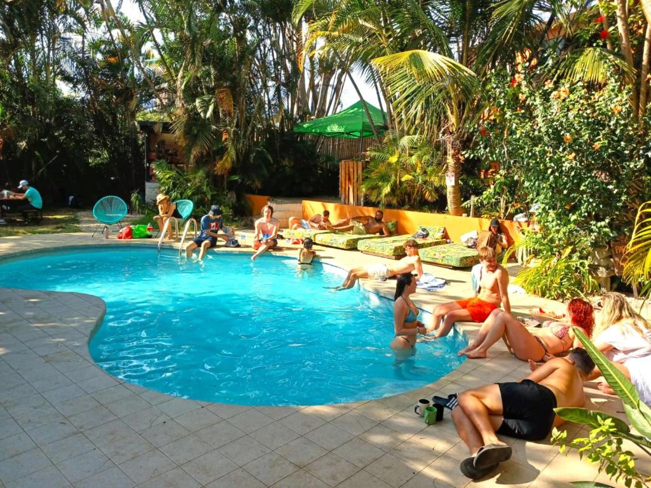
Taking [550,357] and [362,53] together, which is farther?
[362,53]

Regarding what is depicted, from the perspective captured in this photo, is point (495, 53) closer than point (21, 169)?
Yes

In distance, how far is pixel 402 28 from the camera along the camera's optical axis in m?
12.0

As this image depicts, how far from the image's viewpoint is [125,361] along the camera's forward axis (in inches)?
249

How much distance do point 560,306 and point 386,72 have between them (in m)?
6.83

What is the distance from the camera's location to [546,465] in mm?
3611

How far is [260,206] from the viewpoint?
58.7ft

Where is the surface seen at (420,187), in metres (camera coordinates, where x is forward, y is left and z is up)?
(13.89, -2.65, 1.57)

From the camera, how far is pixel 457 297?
848cm

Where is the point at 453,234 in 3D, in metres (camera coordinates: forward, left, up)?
(12.47, -3.21, 0.25)

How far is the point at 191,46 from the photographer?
15906 millimetres

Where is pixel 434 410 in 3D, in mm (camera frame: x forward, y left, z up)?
(4191, -917, -1404)

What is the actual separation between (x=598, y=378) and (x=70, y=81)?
22.2 m

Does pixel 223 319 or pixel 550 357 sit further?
pixel 223 319

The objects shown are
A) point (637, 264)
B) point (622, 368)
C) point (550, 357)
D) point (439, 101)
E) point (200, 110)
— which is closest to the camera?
point (622, 368)

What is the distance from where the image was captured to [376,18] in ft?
40.4

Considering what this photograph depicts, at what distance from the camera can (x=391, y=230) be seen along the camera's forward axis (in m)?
13.5

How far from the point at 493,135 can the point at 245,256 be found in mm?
6626

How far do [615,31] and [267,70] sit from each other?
11.9 metres

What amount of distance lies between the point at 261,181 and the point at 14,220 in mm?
8113

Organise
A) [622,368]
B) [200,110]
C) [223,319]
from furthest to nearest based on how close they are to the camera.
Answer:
1. [200,110]
2. [223,319]
3. [622,368]

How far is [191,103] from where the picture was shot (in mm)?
17125

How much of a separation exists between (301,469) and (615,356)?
3.26 m
